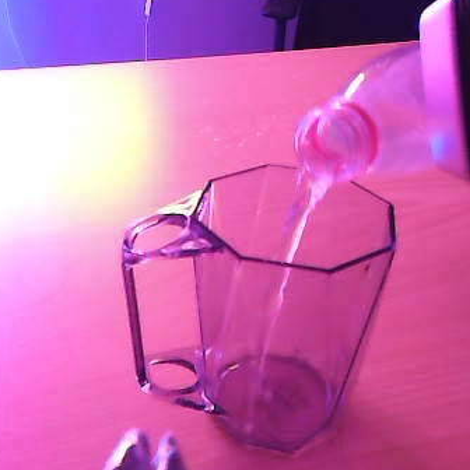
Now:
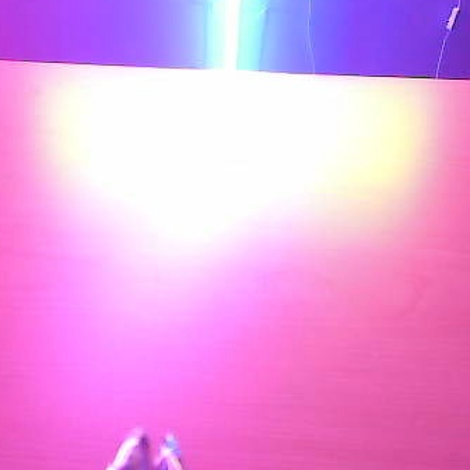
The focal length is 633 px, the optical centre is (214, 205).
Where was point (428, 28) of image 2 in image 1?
[129, 14]
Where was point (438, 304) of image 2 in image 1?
[87, 279]
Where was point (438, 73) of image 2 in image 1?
[147, 54]
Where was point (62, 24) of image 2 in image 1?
out of view
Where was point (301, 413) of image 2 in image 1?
out of view
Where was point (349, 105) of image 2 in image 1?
[16, 100]
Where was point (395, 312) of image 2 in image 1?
[44, 297]
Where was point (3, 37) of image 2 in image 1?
out of view
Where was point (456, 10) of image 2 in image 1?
out of view
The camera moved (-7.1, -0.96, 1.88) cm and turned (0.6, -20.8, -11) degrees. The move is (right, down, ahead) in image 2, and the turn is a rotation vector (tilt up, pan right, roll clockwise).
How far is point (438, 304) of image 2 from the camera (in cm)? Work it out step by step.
In image 1: (87, 279)
Lens distortion: small
Corrected for the turn = (87, 279) rotated by (-0.6, 20.8, 11) degrees = (306, 282)
Disparity in x = 306 - 438 = -132 px
Pixels from centre = 306 - 214 = 92 px
Depth = (focal length * move right - pixels from centre * move ahead) / disparity = (633 * (-7.1) - 92 * 1.88) / (-132) = (-4494.3 - 172.96) / (-132) = -4667.26 / (-132) = 35.4 cm
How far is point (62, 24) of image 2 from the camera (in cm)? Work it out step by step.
In image 1: out of view, so can't triangulate
Depth: about 184.3 cm
